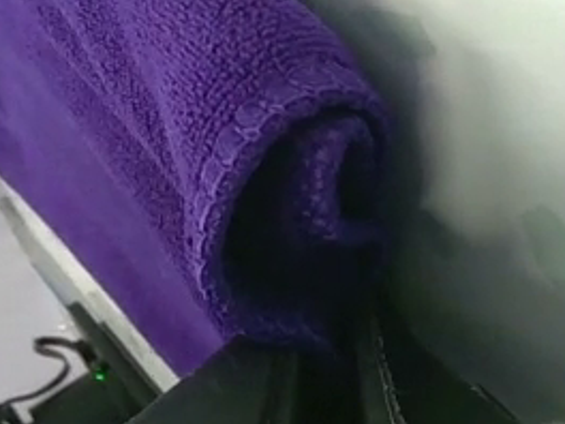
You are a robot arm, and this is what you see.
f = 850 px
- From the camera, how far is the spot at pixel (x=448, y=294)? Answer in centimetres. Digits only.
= 12.5
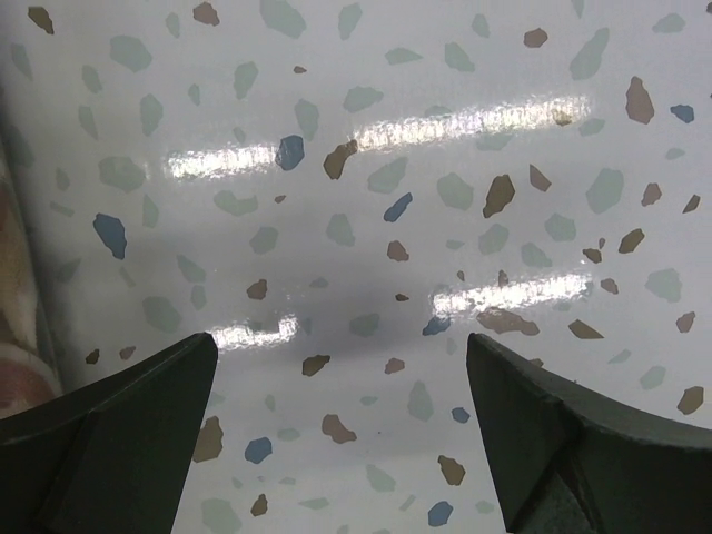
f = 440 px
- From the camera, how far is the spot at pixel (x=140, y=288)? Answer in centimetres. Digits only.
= 19.9
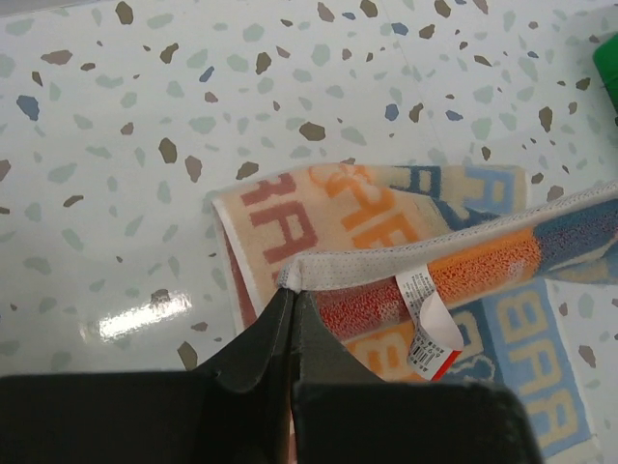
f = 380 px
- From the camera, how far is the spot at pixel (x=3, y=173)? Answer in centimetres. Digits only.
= 26.3
